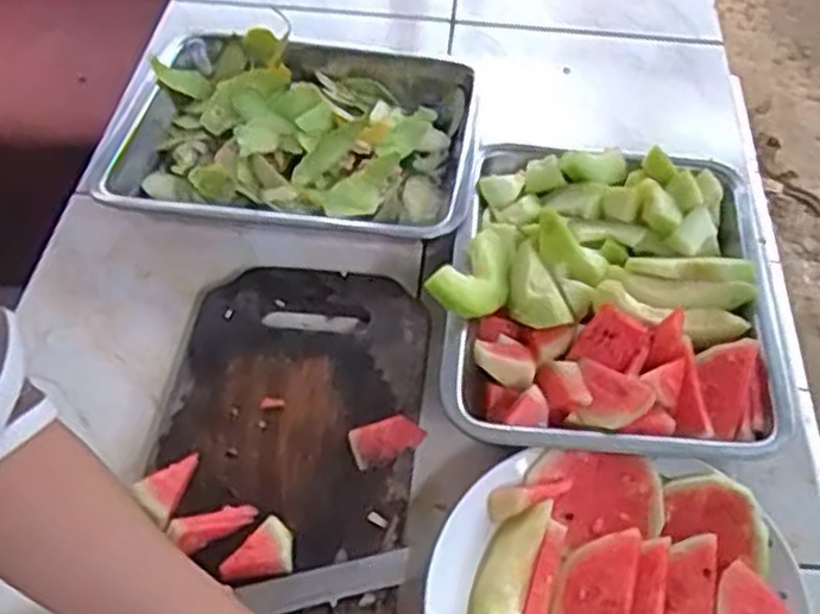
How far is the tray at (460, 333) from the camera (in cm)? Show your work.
Edges: (438, 365), (791, 365)
Actual size: about 27.2 cm
Size in the image = 791 - 438 = 353 px
Focal length: about 880 px
Depth = focal length * actual size / size in the image = 880 * 27.2 / 353 = 67.8 cm
